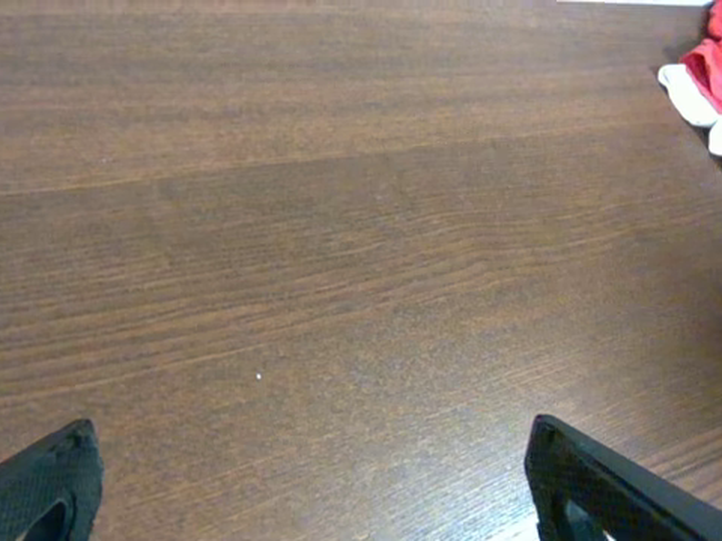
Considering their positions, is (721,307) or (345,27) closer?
(345,27)

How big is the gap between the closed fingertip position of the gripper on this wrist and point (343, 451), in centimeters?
16.1

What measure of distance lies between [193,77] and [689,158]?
0.437m

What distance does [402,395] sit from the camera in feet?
0.883

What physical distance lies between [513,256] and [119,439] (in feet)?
0.860

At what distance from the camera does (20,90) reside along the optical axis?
249 millimetres

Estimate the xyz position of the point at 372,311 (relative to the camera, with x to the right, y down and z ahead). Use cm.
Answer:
(0.6, 2.4, 28.2)

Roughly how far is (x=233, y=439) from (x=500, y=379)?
0.160m

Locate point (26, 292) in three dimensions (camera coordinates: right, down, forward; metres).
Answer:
(-0.157, 0.010, 0.215)

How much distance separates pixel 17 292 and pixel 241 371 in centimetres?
11.1

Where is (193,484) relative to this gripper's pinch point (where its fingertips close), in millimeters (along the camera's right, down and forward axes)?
(-66, 63, 118)

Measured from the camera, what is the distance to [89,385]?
0.692 ft

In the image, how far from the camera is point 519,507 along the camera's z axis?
0.889 feet

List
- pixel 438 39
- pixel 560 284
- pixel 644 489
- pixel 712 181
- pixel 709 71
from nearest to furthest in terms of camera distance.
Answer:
pixel 644 489, pixel 560 284, pixel 438 39, pixel 712 181, pixel 709 71

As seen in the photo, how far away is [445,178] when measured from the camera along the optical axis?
34.4 cm

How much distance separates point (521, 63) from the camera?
428 millimetres

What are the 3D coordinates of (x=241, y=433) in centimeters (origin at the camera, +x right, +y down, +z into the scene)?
(-5.8, 7.8, 22.9)

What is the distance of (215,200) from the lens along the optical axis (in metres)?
0.270

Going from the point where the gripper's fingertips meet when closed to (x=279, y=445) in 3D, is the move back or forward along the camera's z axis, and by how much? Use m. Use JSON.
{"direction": "forward", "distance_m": 0.139}

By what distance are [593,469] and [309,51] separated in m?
0.329

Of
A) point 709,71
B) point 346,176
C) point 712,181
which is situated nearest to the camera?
point 346,176

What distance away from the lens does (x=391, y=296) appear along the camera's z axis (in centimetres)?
29.1

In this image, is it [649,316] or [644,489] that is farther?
[649,316]

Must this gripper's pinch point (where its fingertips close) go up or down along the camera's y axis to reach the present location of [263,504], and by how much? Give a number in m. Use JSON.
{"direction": "down", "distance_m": 0.074}

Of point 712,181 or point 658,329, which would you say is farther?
point 712,181

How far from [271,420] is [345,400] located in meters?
0.041

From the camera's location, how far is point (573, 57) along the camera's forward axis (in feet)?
1.515
